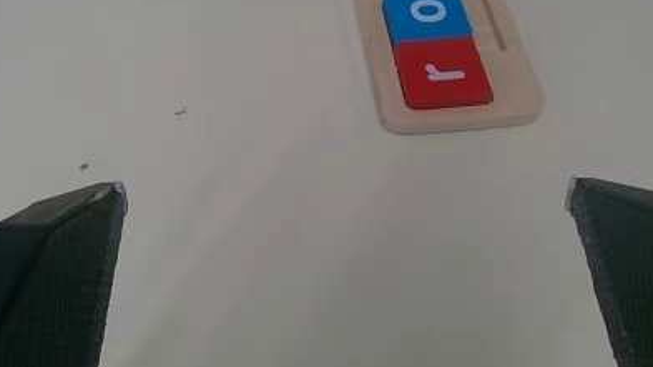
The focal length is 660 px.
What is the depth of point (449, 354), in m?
0.18
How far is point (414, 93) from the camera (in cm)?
24.1
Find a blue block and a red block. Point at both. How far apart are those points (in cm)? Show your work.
Blue block: pixel (421, 14), depth ~ 26.4 cm
Red block: pixel (439, 72), depth ~ 24.6 cm
Gap across the image ~ 2.6 cm
Depth gap = 26.4 - 24.6 = 1.8 cm
Straight-line distance = sqrt(gap across the image**2 + depth gap**2) = sqrt(2.6**2 + 1.8**2) = 3.2 cm
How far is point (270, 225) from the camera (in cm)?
22.0
